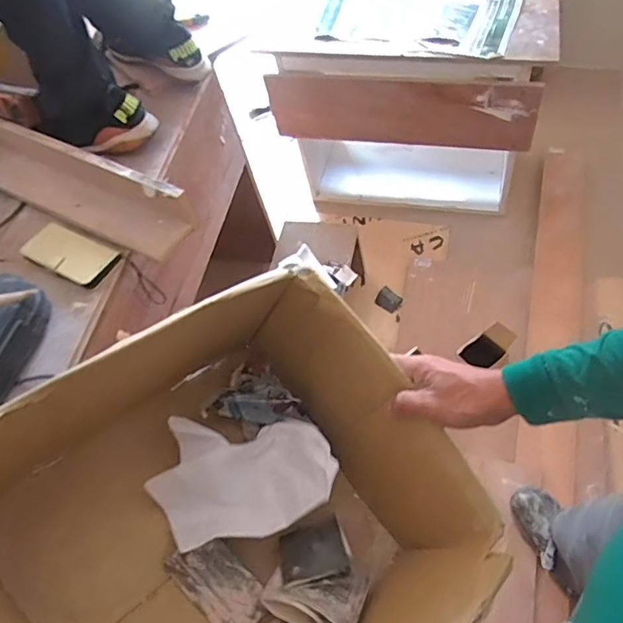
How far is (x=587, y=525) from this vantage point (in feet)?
2.11

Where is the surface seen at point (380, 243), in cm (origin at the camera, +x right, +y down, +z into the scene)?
(24.0, -23.1, 174.0)

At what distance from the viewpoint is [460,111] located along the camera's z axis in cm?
140.2

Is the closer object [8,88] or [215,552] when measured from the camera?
[215,552]

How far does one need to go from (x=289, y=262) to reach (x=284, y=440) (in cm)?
87.8

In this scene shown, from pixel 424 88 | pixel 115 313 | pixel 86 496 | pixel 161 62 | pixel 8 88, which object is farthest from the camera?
pixel 424 88

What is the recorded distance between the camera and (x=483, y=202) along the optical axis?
1759 millimetres

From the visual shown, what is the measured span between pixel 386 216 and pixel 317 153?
34.2 centimetres

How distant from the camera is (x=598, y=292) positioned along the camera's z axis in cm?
148.9

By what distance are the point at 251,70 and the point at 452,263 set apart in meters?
1.13

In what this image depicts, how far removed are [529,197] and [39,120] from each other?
4.248 ft

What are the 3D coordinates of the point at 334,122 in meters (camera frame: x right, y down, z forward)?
(0.077, -0.580, 1.577)

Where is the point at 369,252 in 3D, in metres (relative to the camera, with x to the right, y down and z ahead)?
(0.201, -0.198, 1.716)

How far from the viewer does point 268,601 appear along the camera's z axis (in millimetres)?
532

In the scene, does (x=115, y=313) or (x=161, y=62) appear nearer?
(x=115, y=313)

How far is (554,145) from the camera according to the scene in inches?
67.62

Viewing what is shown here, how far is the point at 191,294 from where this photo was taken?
1.20 m

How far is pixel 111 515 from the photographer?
56.1 centimetres

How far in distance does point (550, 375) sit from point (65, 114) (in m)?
0.97

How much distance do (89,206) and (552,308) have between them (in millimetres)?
1273

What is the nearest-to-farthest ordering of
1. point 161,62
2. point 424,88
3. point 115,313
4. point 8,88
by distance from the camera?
point 115,313 < point 8,88 < point 161,62 < point 424,88

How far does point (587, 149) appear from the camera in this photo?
167.5 centimetres

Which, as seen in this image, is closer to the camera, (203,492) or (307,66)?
(203,492)
